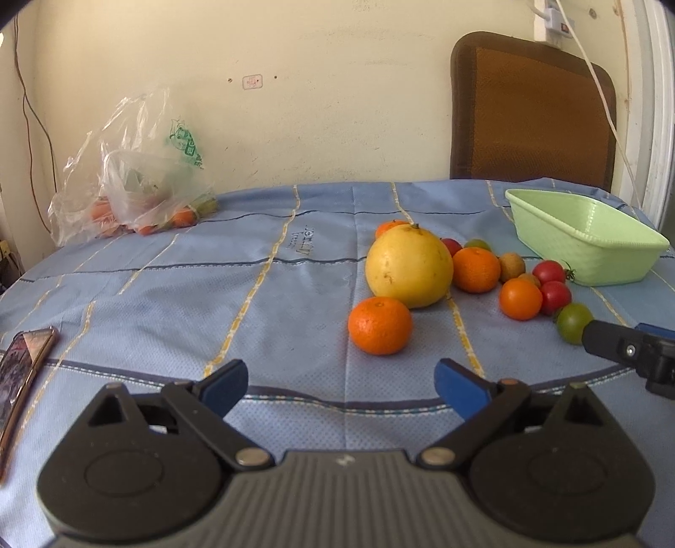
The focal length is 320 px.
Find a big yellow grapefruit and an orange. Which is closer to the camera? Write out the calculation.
Big yellow grapefruit: pixel (409, 265), depth ≈ 20.1 cm
Orange: pixel (380, 322), depth ≈ 17.7 cm
Compare the depths: 17.7 < 20.1
Closer to the camera: orange
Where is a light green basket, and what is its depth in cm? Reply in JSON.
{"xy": [608, 248], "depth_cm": 19.6}
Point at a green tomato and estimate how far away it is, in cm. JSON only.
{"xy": [575, 316], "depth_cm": 17.2}
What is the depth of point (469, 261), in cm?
23.0
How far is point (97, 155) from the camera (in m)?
0.349
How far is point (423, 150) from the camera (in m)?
0.478
